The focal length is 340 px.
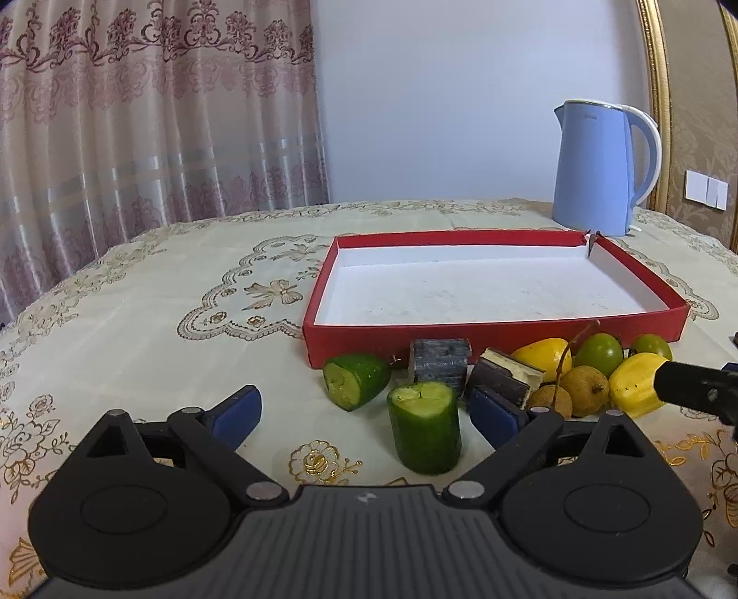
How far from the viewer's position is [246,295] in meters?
0.335

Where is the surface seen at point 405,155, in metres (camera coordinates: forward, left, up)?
(1.222, -0.149, 0.573)

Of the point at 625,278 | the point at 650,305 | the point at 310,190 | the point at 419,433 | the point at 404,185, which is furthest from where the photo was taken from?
the point at 310,190

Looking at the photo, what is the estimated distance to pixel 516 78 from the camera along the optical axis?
2.934 feet

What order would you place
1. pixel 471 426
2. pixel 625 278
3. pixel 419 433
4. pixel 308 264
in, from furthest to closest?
pixel 308 264, pixel 625 278, pixel 471 426, pixel 419 433

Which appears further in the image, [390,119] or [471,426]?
[390,119]

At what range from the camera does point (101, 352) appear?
25.1 centimetres

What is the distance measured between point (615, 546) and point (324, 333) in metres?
0.190

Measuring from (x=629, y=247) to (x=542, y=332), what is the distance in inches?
15.38

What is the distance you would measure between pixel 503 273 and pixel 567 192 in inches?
12.02

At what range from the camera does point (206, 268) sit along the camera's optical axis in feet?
1.386

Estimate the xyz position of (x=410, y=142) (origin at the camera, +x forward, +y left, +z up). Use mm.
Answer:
(1188, -166, 618)

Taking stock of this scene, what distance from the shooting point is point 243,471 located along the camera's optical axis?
6.6 cm

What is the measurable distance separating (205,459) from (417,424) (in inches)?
3.51

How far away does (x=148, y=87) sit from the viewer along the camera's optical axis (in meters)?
0.654

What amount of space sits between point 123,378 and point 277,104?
48.52 inches

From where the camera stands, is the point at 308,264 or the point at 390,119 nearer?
the point at 308,264

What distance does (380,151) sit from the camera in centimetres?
125.2

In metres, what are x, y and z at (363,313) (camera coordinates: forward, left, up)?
(0.286, 0.002, -0.006)

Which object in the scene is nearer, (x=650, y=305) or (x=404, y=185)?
(x=650, y=305)

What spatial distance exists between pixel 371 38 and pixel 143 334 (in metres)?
1.319

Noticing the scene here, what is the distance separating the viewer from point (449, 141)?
1.127 meters

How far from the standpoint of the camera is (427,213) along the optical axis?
0.587 m
